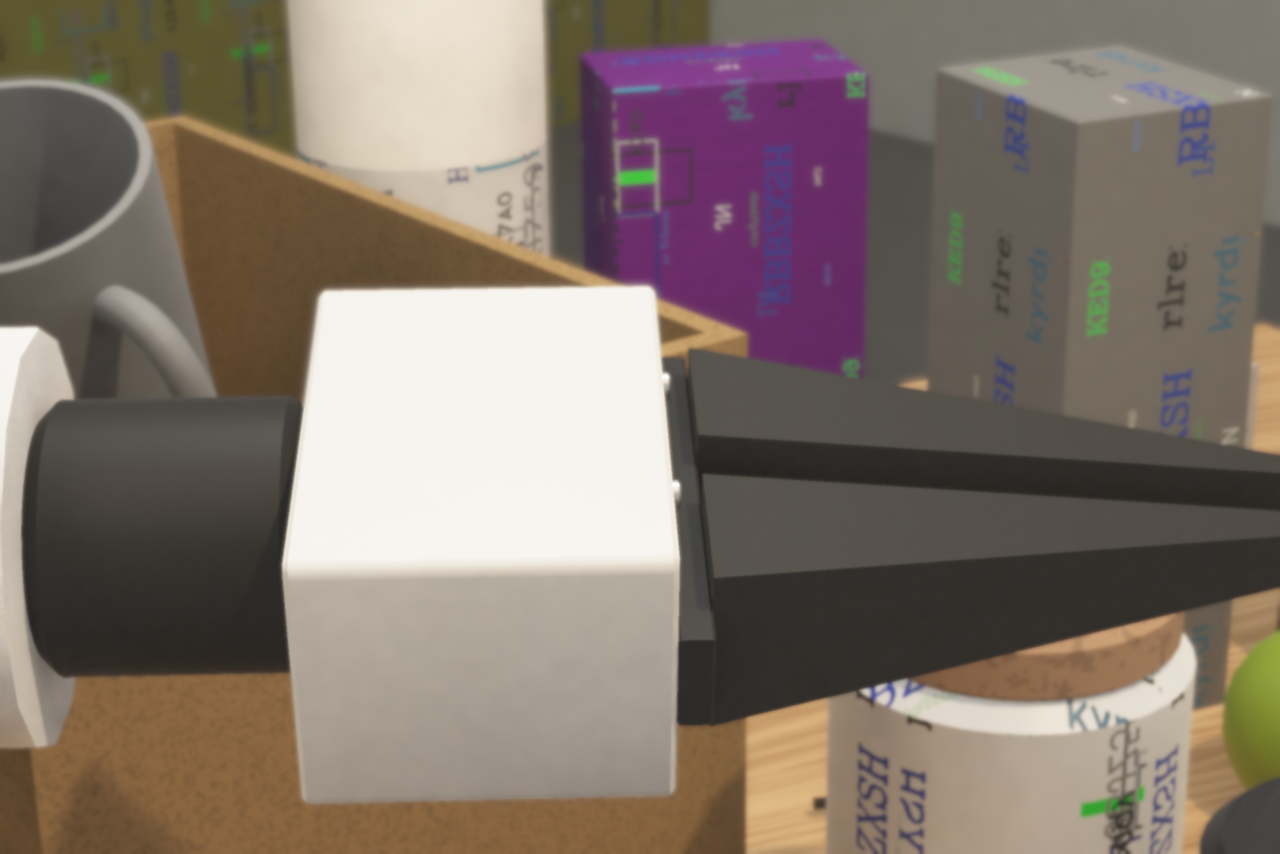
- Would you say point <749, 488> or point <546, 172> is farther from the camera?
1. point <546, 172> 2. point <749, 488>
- 1
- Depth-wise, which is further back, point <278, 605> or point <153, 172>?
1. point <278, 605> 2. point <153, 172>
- 2
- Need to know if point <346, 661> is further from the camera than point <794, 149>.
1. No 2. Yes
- 1
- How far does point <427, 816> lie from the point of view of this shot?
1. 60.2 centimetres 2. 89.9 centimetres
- 1
